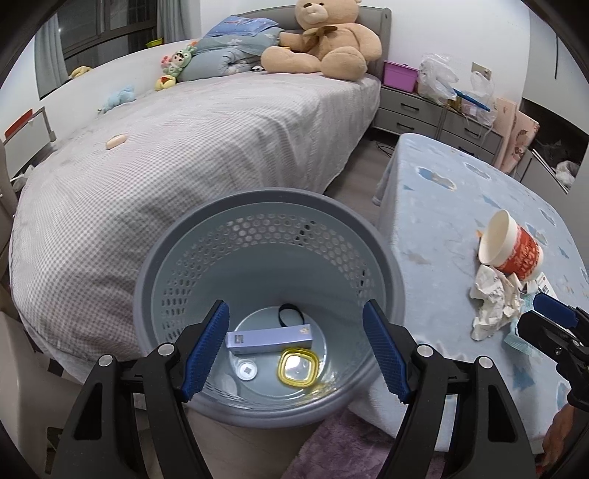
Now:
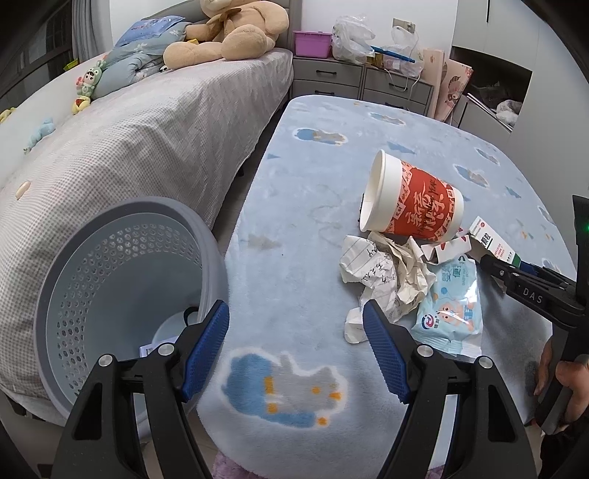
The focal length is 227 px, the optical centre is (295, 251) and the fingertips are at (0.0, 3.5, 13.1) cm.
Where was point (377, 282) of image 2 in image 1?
[498, 298]
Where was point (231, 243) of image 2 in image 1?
[394, 253]
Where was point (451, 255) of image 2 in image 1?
[533, 290]
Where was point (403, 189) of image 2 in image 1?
[516, 240]
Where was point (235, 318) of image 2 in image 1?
[406, 312]
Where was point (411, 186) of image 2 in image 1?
[521, 239]
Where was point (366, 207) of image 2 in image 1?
[484, 248]
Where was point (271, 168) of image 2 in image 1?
[410, 198]
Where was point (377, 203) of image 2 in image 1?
[503, 246]
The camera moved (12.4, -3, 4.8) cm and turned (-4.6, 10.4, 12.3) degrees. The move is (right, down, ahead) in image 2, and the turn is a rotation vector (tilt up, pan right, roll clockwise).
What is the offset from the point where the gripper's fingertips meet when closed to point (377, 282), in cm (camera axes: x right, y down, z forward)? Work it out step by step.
Same point in image 1: (498, 298)
Lens distortion: too large to triangulate
Depth: about 14.9 cm
Right of the camera: about 5.7 cm
Down from the camera: about 2.1 cm
Offset = (right, down, depth) - fingertips = (5.7, 2.1, 14.9) - (0.0, 3.5, 13.1) = (5.7, -1.4, 1.8) cm
Between the fingers? no
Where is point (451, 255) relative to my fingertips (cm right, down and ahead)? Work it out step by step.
Same point in image 1: (533, 290)
Lens distortion: too large to triangulate
Depth: about 15.7 cm
Right of the camera: about 13.0 cm
Down from the camera: about 0.3 cm
Offset = (right, down, depth) - fingertips = (13.0, 0.3, 15.7) - (0.0, 3.5, 13.1) = (13.0, -3.2, 2.6) cm
Between the fingers? no
